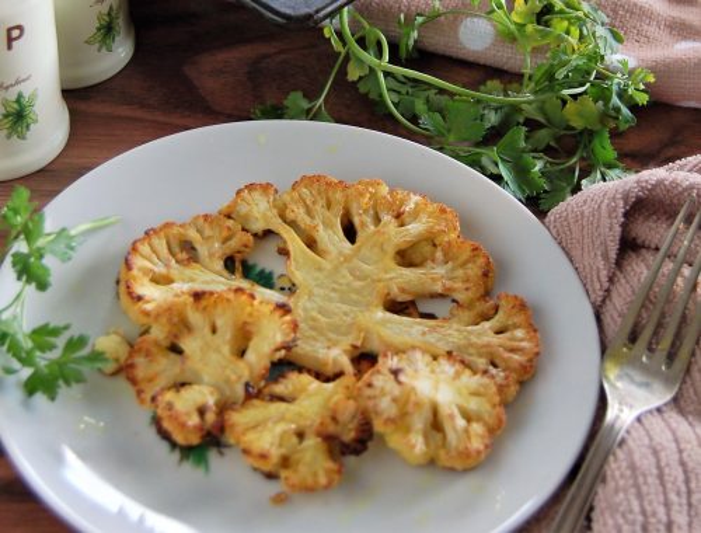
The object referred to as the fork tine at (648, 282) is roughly 5.5 cm long.
